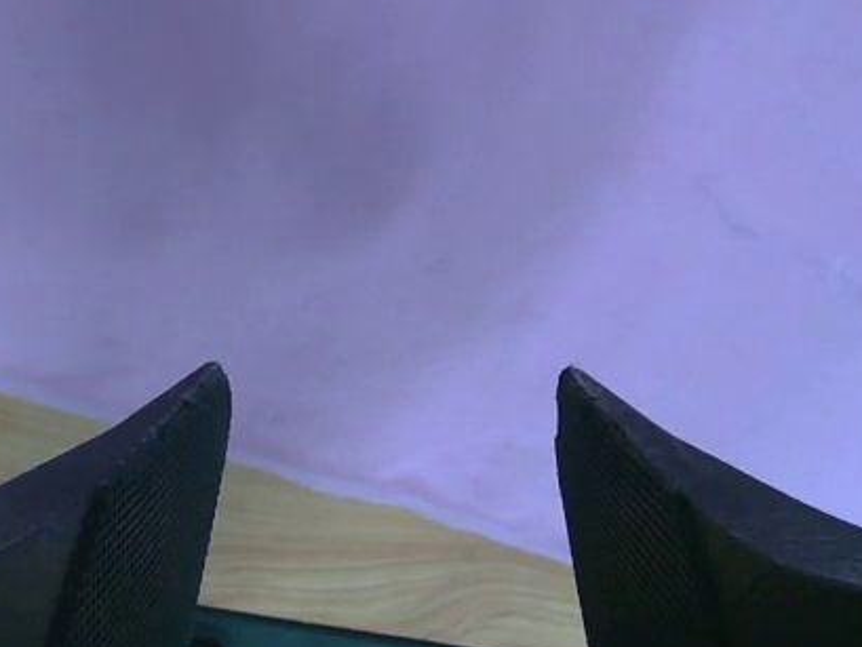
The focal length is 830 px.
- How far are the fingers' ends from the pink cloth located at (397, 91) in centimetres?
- 6.3 centimetres
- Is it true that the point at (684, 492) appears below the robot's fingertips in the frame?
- yes
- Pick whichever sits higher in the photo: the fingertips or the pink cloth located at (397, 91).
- the pink cloth located at (397, 91)
